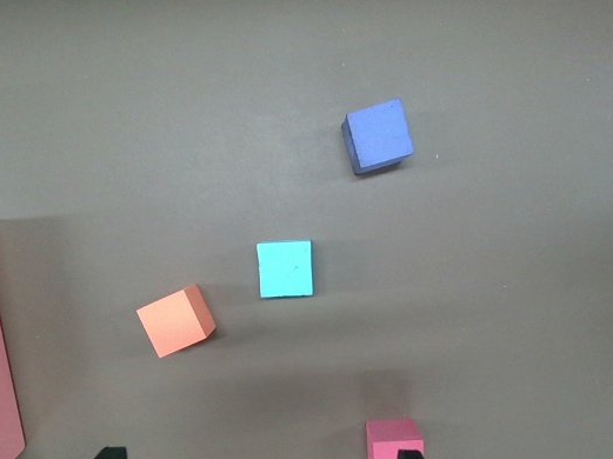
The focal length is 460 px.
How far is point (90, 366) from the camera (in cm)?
57.6
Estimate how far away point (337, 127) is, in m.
0.53
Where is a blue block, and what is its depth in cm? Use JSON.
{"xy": [377, 132], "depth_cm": 47.7}
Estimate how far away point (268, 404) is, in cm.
58.1
